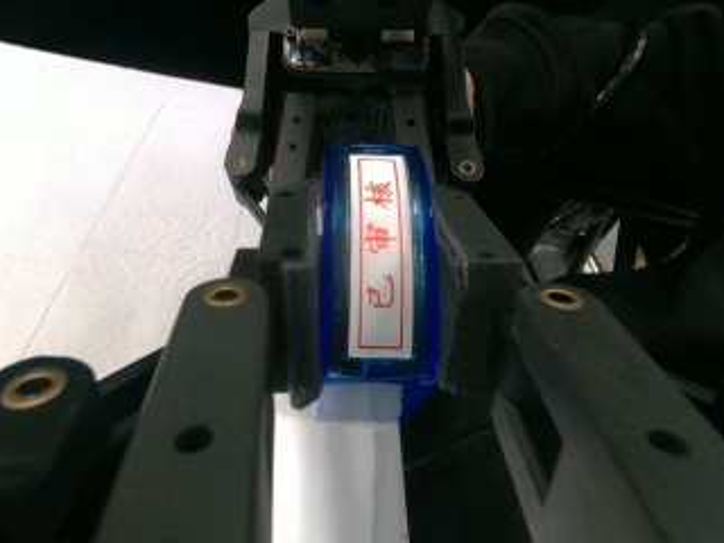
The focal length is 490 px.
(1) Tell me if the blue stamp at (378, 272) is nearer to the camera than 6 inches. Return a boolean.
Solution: true
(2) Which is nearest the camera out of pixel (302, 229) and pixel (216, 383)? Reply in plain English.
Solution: In this photo, of pixel (302, 229) and pixel (216, 383), the one closer to the camera is pixel (216, 383).
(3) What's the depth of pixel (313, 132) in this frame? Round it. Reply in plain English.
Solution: The range from the camera to pixel (313, 132) is 6 inches.
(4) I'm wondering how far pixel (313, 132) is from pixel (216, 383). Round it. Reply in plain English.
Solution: Straight-line distance, pixel (216, 383) to pixel (313, 132): 5 inches.
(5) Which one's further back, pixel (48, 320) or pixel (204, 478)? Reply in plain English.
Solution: In terms of distance to the camera, between pixel (48, 320) and pixel (204, 478) the larger belongs to pixel (48, 320).
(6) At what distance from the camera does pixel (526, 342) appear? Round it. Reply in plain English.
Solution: The depth of pixel (526, 342) is 3 inches.
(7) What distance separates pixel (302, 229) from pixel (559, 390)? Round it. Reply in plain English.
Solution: The direct distance between pixel (302, 229) and pixel (559, 390) works out to 2 inches.
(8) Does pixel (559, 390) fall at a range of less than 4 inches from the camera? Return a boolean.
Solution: true
